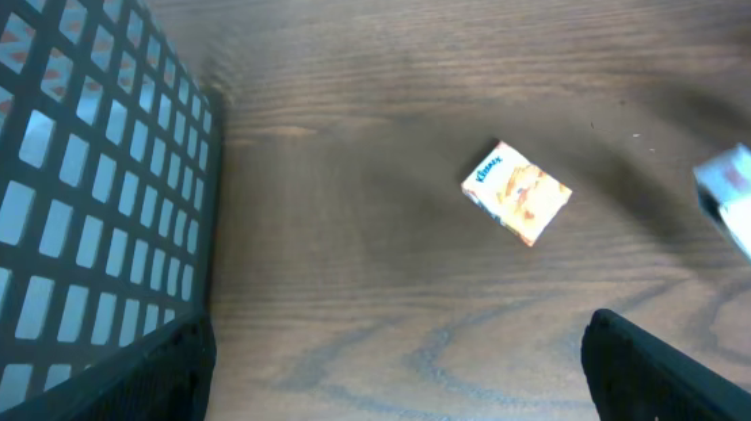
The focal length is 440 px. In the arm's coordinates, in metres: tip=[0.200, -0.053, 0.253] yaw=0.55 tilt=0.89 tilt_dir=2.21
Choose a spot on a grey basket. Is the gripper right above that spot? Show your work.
Grey basket: pixel (91, 137)
Going straight down, the gripper lands at: (431, 366)
Gap right in the image ≈ -0.177 m
Gap up in the image ≈ 0.107 m
Image right, in the arm's axes = (cos(yaw), sin(yaw)) = (cos(0.55), sin(0.55)) = (0.853, 0.523)
Image up, in the arm's axes = (-sin(yaw), cos(yaw)) = (-0.523, 0.853)
Move = gap right × image right + gap up × image up = -0.177 × (0.853, 0.523) + 0.107 × (-0.523, 0.853) = (-0.207, -0.001) m
Goal = tip + move = (0.200, -0.053) + (-0.207, -0.001) = (-0.007, -0.054) m
Distance to move = √((-0.207)² + (-0.001)²) = 0.207 m
Lined up (within 0.02 m)? 0.207 ≥ 0.02, so no
